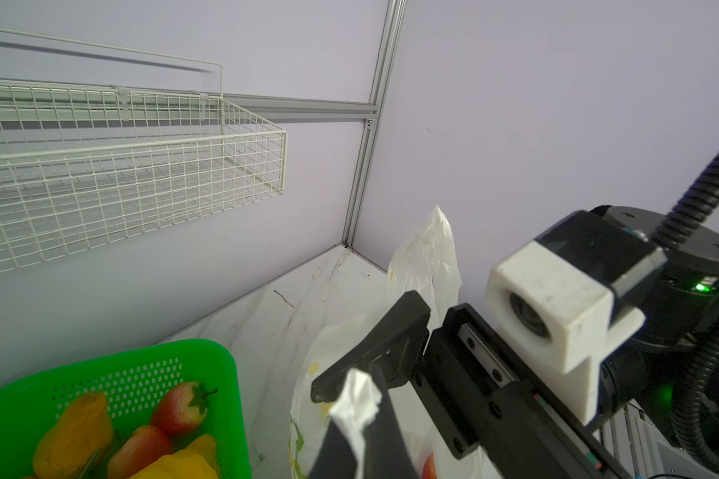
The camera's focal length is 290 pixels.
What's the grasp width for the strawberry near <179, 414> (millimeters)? The width across the strawberry near <179, 414> works out to 60 mm.
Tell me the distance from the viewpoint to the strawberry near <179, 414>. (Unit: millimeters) The strawberry near <179, 414> sits 373 mm from the camera.
